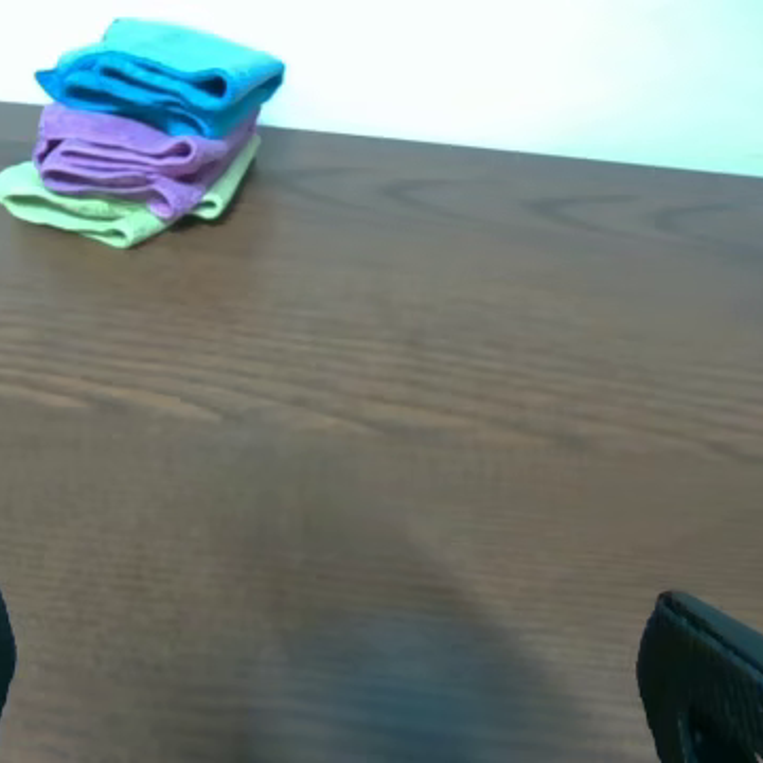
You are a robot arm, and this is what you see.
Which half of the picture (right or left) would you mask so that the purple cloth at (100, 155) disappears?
left
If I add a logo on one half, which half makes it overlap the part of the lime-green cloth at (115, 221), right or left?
left
